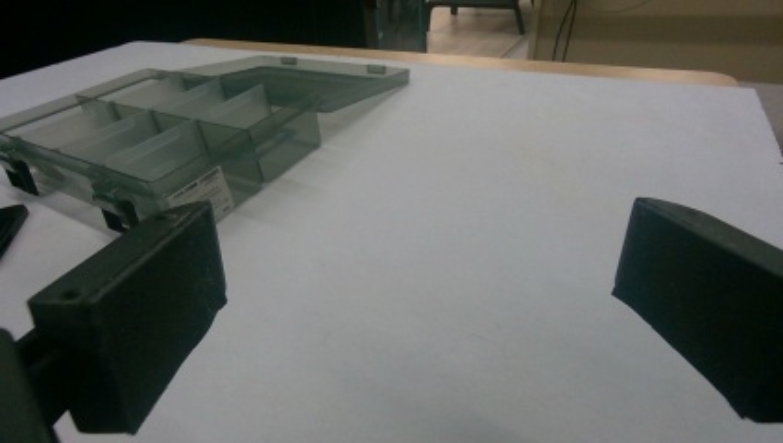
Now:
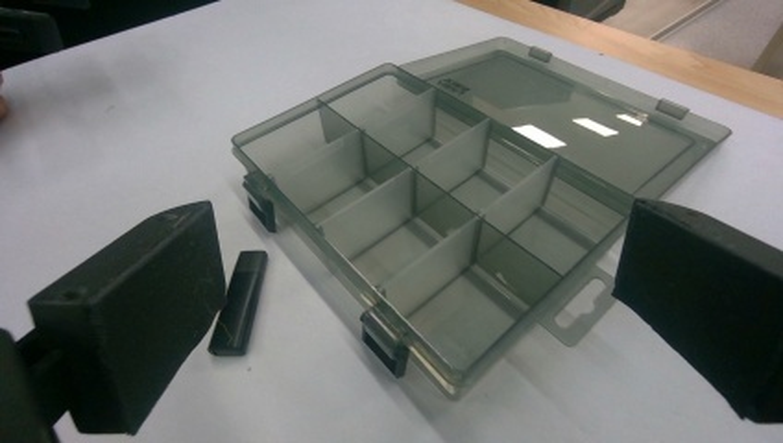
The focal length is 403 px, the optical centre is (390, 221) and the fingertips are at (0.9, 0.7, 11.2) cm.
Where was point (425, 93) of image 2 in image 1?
[169, 77]
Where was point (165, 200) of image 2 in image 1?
out of view
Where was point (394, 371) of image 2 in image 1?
[122, 227]
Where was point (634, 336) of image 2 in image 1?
[334, 178]
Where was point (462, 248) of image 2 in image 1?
[196, 146]
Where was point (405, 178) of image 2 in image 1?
[143, 116]
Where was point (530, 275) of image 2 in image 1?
[228, 139]
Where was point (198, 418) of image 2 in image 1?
out of view
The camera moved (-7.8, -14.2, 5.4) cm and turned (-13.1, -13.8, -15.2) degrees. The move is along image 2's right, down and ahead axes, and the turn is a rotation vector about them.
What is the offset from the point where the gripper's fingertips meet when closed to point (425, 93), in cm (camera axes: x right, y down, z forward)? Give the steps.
Same point in image 1: (169, 77)
Lens distortion: small
Corrected for the turn = (169, 77) rotated by (13.1, 13.8, 15.2) degrees = (320, -63)
Disparity in y = -63 - 93 = -156 px
Pixels from centre = -63 - 221 = -284 px
Depth = (focal length × move down - pixels from centre × move ahead) / disparity = (403 × (-14.2) - (-284) × 5.4) / (-156) = (-5722.6 - (-1533.6)) / (-156) = -4189 / (-156) = 26.9 cm
Right of the camera = (x - centre x) × depth / focal length = (425 - 390) × 26.9 / 403 = 2.3 cm
Down from the camera = (y - centre y) × depth / focal length = (93 - 221) × 26.9 / 403 = -8.5 cm
From the fingertips = (right, down, depth) - fingertips = (2.3, -8.5, 26.9) - (0.9, 0.7, 11.2) = (1.4, -9.2, 15.7) cm
Would closing now pinch that exact spot? no
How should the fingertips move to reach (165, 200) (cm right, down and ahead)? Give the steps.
Same point in image 1: out of view, so can't triangulate
Depth ≈ 27.2 cm
Right of the camera = (x - centre x) × depth / focal length = (165 - 390) × 27.2 / 403 = -15.2 cm
Down from the camera = (y - centre y) × depth / focal length = (200 - 221) × 27.2 / 403 = -1.4 cm
From the fingertips = (right, down, depth) - fingertips = (-15.2, -1.4, 27.2) - (0.9, 0.7, 11.2) = (-16.1, -2.1, 16.0) cm
Would closing now pinch that exact spot? no
